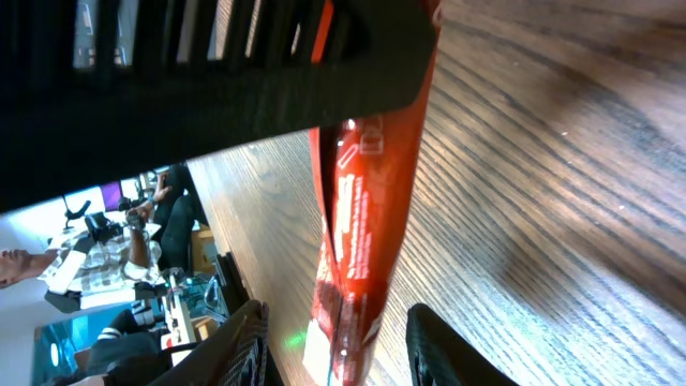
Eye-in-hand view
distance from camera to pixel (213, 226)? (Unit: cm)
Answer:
approx. 55.3 cm
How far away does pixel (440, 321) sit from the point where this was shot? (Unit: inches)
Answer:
approx. 3.1 in
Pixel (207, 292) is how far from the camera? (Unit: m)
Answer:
approx. 0.478 m
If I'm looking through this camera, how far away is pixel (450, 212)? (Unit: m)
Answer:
approx. 0.136 m
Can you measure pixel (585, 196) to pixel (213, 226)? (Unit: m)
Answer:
approx. 0.534 m
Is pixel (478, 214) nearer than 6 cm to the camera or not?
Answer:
no
